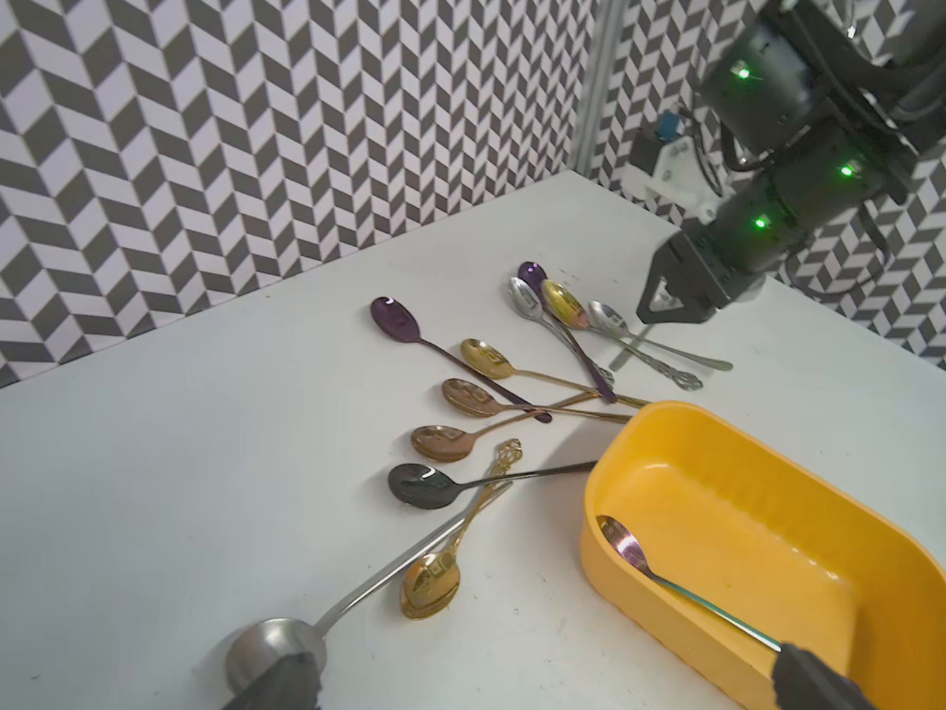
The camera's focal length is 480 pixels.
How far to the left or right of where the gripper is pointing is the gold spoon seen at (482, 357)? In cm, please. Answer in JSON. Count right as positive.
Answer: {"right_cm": -3.0}
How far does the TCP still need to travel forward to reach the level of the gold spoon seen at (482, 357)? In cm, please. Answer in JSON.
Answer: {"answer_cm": 36.1}
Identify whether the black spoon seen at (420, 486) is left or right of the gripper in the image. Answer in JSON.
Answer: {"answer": "left"}
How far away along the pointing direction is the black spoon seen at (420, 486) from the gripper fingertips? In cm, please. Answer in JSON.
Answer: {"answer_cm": 22.3}
